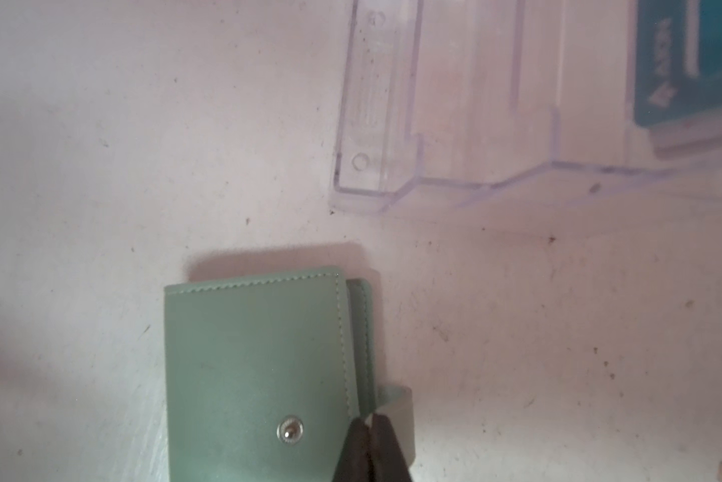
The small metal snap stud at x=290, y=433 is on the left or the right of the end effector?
left
